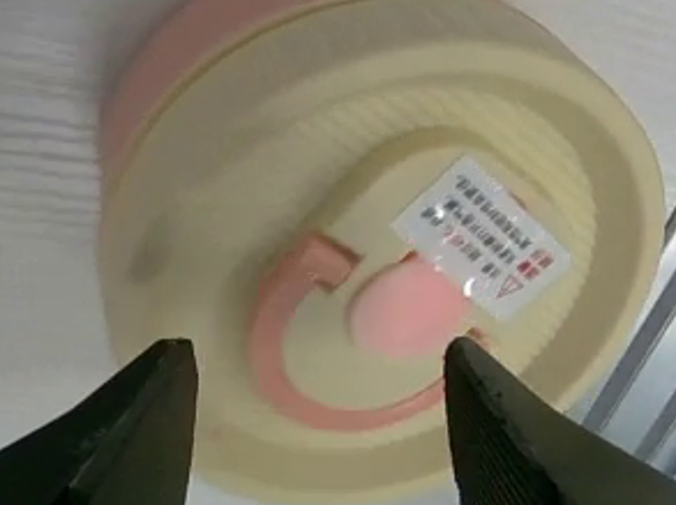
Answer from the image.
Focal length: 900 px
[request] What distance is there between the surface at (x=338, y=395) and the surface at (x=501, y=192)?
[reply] 0.055 m
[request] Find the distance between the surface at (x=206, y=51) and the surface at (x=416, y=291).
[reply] 0.061 m
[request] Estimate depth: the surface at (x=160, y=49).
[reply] 0.189 m
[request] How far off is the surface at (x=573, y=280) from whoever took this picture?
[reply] 0.193 m
